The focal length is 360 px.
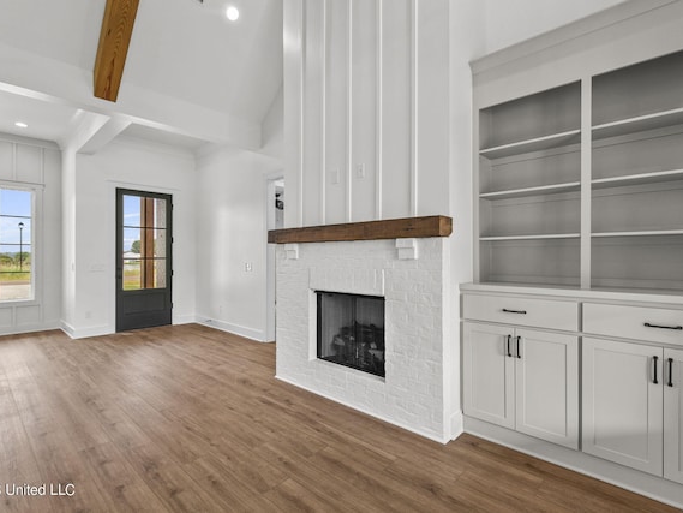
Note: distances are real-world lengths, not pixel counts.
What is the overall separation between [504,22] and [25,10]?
13.2ft

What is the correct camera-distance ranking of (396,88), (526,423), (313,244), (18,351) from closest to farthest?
(526,423) < (396,88) < (313,244) < (18,351)

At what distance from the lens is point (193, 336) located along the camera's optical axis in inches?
217

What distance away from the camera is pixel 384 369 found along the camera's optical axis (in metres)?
2.86

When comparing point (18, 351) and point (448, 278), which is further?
point (18, 351)

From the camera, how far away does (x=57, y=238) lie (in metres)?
6.28

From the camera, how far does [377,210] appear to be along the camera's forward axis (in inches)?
109

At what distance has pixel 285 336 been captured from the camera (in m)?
3.54

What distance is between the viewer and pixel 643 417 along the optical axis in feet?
5.93

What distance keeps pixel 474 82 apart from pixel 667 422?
2399 mm

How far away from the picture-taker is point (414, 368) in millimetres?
2527

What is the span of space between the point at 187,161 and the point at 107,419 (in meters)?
5.05

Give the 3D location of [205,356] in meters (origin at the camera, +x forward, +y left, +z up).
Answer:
(4.44, 1.66, -1.22)

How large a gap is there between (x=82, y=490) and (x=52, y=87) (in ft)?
11.2

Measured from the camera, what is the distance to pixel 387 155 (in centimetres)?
268

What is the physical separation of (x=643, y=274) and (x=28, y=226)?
810 cm

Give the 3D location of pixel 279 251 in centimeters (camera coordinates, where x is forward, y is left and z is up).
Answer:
(362, 62, 5)

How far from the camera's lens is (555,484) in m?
1.91

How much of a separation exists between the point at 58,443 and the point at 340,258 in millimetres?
2317

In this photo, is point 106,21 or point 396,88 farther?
point 106,21

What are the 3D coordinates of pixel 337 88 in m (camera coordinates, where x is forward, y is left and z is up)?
(3.03, 0.02, 1.43)

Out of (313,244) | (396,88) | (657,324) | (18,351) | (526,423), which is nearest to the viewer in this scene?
(657,324)
